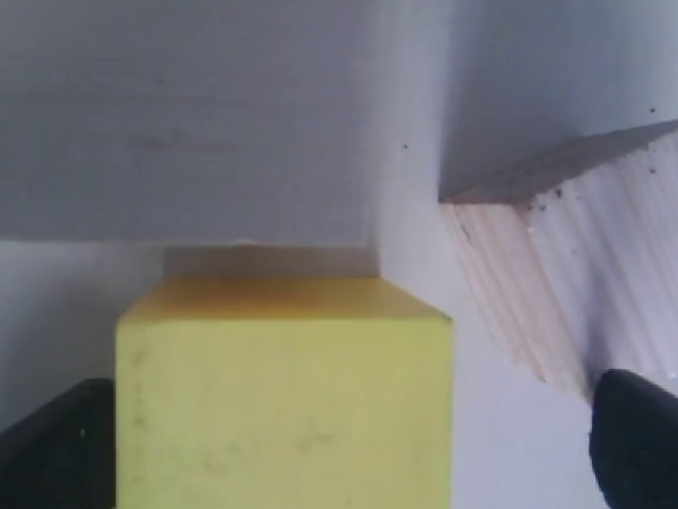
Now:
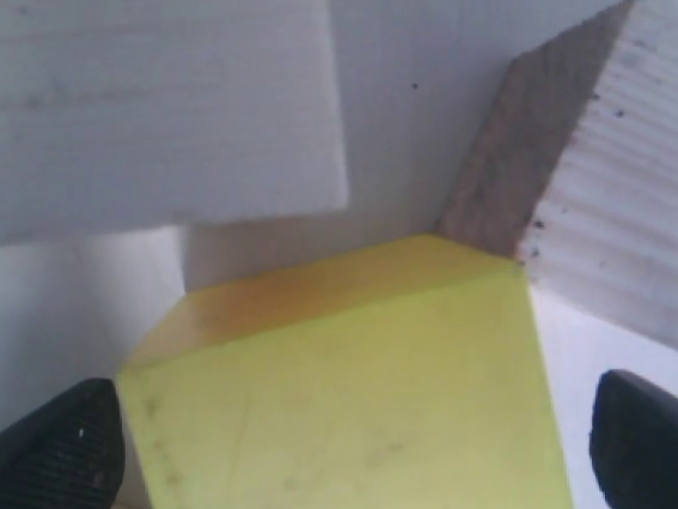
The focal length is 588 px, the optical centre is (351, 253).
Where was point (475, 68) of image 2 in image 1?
[461, 142]
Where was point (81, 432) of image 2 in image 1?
on the gripper
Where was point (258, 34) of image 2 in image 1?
[336, 125]
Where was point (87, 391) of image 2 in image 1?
on the gripper
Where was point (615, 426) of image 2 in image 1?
on the gripper
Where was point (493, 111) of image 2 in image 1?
[472, 179]
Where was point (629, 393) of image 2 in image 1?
on the gripper
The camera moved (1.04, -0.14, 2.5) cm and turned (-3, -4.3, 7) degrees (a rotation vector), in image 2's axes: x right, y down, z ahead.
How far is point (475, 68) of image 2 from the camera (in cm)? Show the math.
In image 1: (461, 142)
Lens distortion: small
Without the rotation = (461, 142) rotated by (3, 4.3, -7) degrees = (492, 92)
Shift in y = 92 − 68 = 24 px
Pixels from centre = 92 − 253 = -161 px
Depth = (focal length × move down − pixels from centre × move ahead) ÷ shift = (588 × (-0.14) − (-161) × 2.5) ÷ 24 = (-82.32 − (-402.5)) ÷ 24 = 320.18 ÷ 24 = 13.3 cm
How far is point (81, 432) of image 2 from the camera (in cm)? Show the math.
In image 1: it moves with the camera, so can't triangulate
Estimated depth ≈ 10.4 cm
